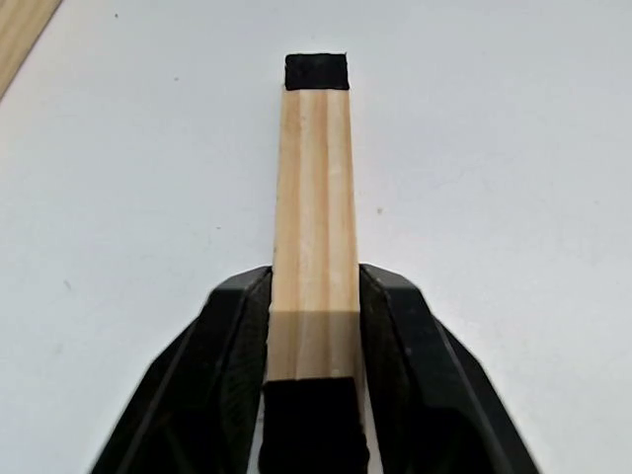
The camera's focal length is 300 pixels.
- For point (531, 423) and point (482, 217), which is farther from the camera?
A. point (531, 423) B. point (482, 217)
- B
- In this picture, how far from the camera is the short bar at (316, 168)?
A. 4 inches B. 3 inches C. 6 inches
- A
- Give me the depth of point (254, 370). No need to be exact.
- 3 inches
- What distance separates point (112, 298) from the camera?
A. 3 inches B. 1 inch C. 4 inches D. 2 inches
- C
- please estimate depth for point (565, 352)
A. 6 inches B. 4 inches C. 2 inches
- B
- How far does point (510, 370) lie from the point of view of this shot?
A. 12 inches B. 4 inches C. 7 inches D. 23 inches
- B
